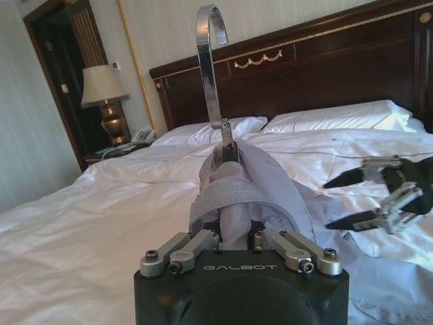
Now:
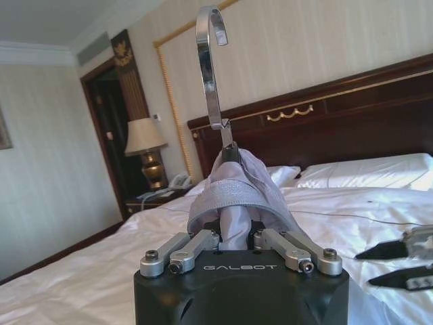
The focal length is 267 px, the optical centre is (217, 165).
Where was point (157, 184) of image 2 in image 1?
[119, 139]
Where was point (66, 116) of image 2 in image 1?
[9, 62]
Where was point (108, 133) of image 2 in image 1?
[63, 85]
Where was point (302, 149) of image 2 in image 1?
[269, 98]
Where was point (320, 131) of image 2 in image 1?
[288, 78]
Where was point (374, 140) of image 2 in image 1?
[341, 88]
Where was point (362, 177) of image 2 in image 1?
[327, 121]
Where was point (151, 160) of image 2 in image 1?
[111, 112]
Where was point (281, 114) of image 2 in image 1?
[249, 61]
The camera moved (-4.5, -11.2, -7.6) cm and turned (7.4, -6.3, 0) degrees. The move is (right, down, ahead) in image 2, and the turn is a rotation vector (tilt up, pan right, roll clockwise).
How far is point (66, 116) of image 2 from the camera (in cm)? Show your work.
Same point in image 1: (9, 62)
Lens distortion: small
With the camera's turn undone = (9, 62) rotated by (-7.4, 6.3, 0) degrees = (59, 106)
Shift in y = 106 - 116 = -10 px
Pixels from centre = 106 - 165 = -59 px
Depth = (focal length * move down - pixels from centre * move ahead) / shift = (267 * (-11.2) - (-59) * (-7.6)) / (-10) = (-2990.4 - 448.4) / (-10) = -3438.8 / (-10) = 343.9 cm
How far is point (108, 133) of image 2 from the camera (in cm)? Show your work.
Same point in image 1: (63, 85)
Lens distortion: small
With the camera's turn undone = (63, 85) rotated by (-7.4, 6.3, 0) degrees = (104, 125)
Shift in y = 125 - 133 = -8 px, too small to triangulate
Estimated depth ≈ 368.0 cm
